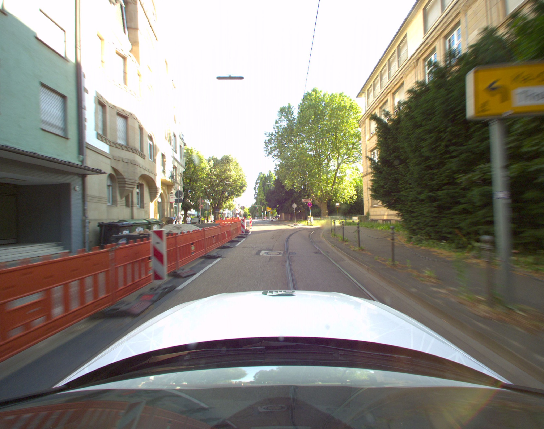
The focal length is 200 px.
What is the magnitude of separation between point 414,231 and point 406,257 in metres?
3.02

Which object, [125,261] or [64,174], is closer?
[125,261]

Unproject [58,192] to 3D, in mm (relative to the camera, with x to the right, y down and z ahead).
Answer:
(-9729, -920, 9100)

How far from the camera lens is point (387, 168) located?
9.18 metres

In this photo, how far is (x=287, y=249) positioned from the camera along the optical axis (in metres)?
9.52

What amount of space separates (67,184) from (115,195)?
132 inches

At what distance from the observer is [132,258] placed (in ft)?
12.6

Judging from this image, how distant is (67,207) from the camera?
8.97 m

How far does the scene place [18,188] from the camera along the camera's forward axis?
8.94m

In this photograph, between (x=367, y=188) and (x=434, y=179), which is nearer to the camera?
(x=434, y=179)

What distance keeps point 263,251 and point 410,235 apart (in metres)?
6.23

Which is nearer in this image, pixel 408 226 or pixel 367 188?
pixel 408 226

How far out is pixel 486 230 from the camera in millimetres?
5155

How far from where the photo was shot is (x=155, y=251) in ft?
13.8

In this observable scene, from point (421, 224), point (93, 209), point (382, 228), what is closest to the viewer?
point (421, 224)

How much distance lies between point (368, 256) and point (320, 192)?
3309 centimetres

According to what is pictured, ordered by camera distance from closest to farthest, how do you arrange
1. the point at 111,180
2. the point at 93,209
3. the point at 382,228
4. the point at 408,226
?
the point at 408,226 → the point at 93,209 → the point at 111,180 → the point at 382,228

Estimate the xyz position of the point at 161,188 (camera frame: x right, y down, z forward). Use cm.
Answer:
(-1110, -240, 1985)

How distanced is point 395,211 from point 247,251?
22.6 feet

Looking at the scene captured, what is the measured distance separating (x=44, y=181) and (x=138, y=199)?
7.34 metres

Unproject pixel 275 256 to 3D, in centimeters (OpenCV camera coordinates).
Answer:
(-1, 163, 770)

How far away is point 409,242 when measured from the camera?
824 centimetres

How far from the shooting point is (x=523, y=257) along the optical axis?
475 cm
